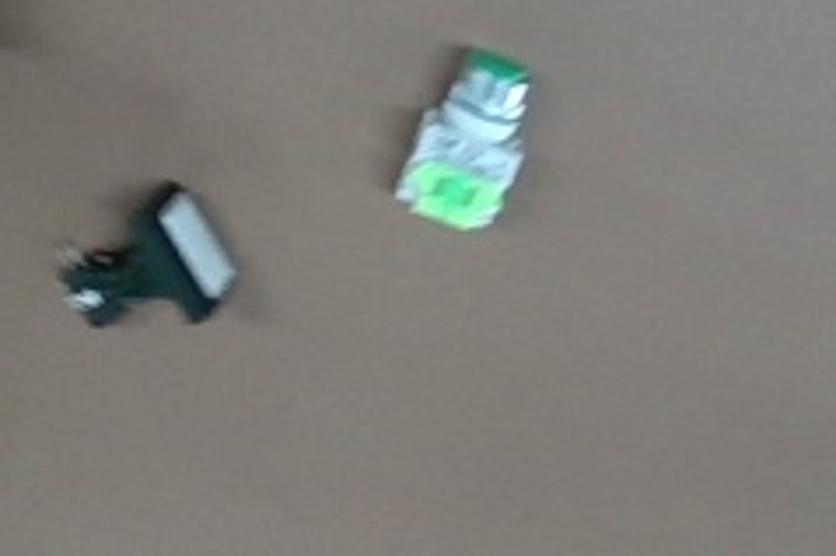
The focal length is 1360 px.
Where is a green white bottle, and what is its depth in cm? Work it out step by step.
Location: (463, 145)
Opposite edges: (439, 223), (503, 57)
Apparent size = sqrt((503 - 439)**2 + (223 - 57)**2) = 178 px
True size ~ 6.8 cm
Distance = focal length * true size / apparent size = 1360 * 6.8 / 178 = 52.0 cm
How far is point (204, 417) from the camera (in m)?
0.58
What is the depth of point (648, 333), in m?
0.57
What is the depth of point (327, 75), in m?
0.53
